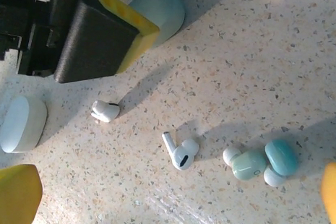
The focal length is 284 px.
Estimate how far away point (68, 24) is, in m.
0.15
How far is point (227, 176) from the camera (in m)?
0.19
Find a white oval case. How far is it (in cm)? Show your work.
Pixel: (21, 123)
Endpoints: (12, 152), (35, 97)
Size in the image = √((35 - 12)² + (152 - 97)²) = 60 px
Physical size ≈ 5.8 cm
Distance = focal length · physical size / size in the image = 284 · 5.8 / 60 = 27.5 cm
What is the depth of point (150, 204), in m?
0.21
